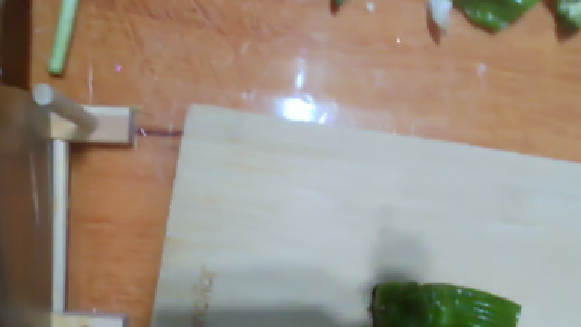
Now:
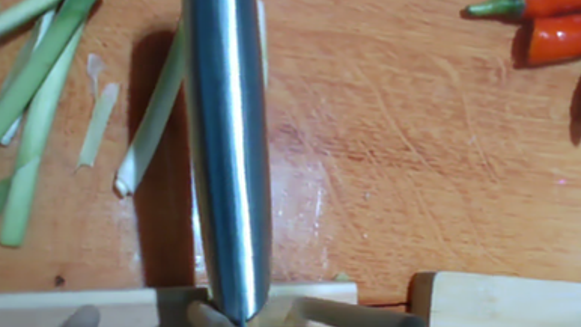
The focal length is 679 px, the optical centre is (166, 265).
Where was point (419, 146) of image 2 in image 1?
[204, 9]
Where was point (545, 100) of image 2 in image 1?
out of view
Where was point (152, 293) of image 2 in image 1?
out of view
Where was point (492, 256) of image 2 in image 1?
[254, 100]
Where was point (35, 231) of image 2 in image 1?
out of view
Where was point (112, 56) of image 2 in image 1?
out of view
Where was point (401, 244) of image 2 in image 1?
[183, 86]
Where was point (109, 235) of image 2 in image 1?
out of view
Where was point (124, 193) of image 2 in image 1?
out of view
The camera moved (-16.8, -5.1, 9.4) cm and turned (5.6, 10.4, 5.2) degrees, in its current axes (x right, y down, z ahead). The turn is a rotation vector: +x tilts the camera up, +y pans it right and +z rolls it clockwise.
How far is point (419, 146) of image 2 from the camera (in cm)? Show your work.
In image 1: (204, 9)
Lens distortion: small
Corrected for the turn = (204, 9) rotated by (-5.6, -10.4, -5.2) degrees = (61, 84)
Shift in x = 61 − 419 = -358 px
Pixels from centre = 61 − 166 = -105 px
Depth = (focal length × move right − pixels from centre × move ahead) / shift = (679 × (-16.8) − (-105) × 9.4) / (-358) = (-11407.2 − (-987)) / (-358) = -10420.2 / (-358) = 29.1 cm
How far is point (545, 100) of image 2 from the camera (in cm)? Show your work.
In image 1: out of view, so can't triangulate
Estimated depth ≈ 29.6 cm
